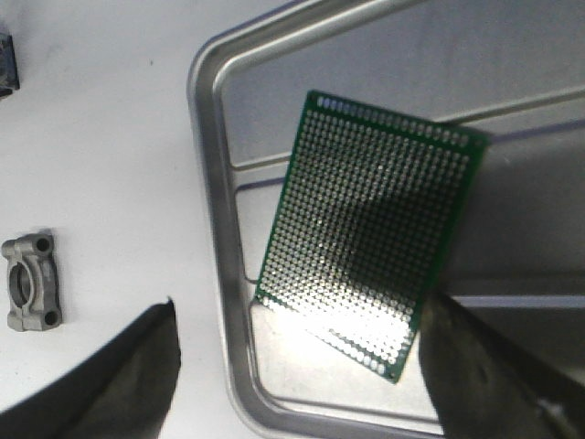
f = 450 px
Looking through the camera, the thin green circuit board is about 13.9 cm away.
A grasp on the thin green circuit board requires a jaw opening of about 5.9 cm.
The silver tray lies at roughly 12.0 cm from the camera.
